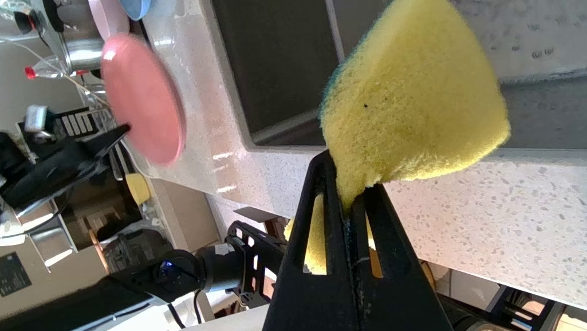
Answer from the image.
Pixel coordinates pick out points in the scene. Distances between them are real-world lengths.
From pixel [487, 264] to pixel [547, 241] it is 0.05 m.
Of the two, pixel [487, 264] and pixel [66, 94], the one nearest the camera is pixel [487, 264].
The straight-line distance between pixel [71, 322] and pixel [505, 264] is 0.60 m.
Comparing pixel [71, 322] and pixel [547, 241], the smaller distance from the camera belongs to pixel [547, 241].
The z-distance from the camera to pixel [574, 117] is 0.27 m.
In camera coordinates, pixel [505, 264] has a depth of 0.26 m.
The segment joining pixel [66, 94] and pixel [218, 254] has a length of 1.27 m.
